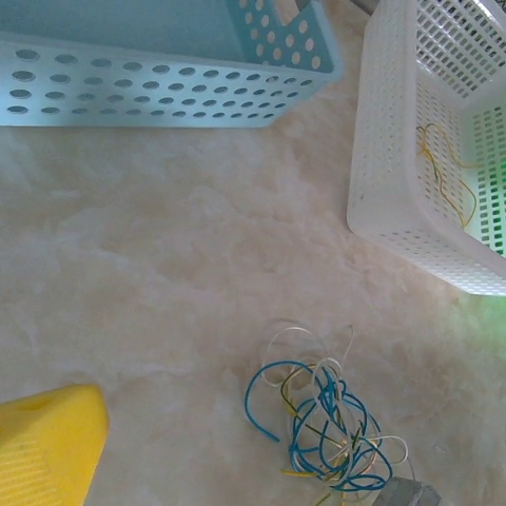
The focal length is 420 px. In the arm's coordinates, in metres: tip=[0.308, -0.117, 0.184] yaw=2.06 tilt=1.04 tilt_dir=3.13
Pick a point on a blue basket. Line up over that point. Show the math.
Blue basket: at (64, 62)
Where the gripper would land: (105, 420)
Error right in the picture ≈ -0.063 m
Error up in the picture ≈ 0.147 m
Picture right, in the arm's axes = (cos(yaw), sin(yaw)) = (cos(2.06), sin(2.06)) = (-0.470, 0.883)
Picture up, in the arm's axes = (-sin(yaw), cos(yaw)) = (-0.883, -0.470)
Move = error right × picture right + error up × picture up = -0.063 × (-0.470, 0.883) + 0.147 × (-0.883, -0.470) = (-0.100, -0.125) m
New position = tip + move = (0.308, -0.117) + (-0.100, -0.125) = (0.208, -0.242) m
Distance to move = √((-0.100)² + (-0.125)²) = 0.160 m
Lined up before the move (within 0.02 m)? 0.160 ≥ 0.02, so no
